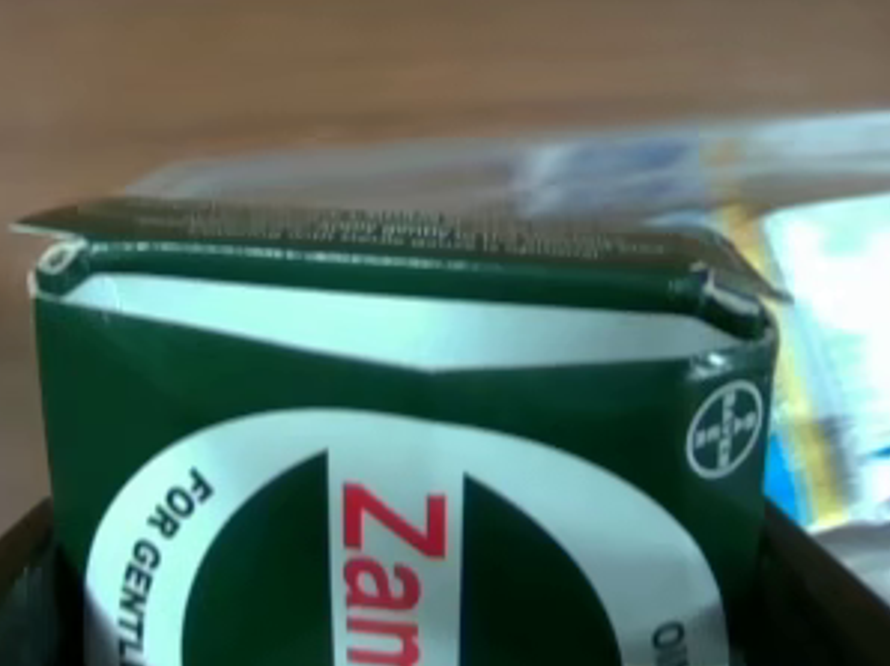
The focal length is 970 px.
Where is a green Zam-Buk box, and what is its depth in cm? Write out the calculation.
Position in the image: (407, 419)
Edge pixels: (52, 467), (760, 467)
Apparent size = 760 - 52 = 708 px
Actual size ≈ 5.4 cm
Depth = focal length · actual size / apparent size = 970 · 5.4 / 708 = 7.4 cm
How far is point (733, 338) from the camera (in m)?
0.07
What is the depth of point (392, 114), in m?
0.35
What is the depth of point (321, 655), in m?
0.07
